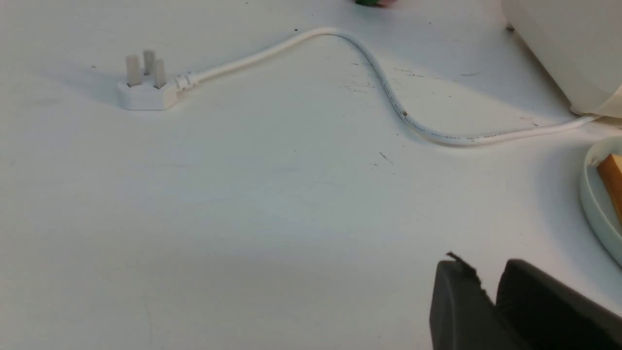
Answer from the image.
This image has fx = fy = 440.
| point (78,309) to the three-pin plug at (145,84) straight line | 16.1 cm. |
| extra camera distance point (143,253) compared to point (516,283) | 12.6 cm. |
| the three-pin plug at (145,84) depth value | 30.4 cm. |
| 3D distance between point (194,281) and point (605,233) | 26.8 cm. |
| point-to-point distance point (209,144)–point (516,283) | 23.0 cm. |
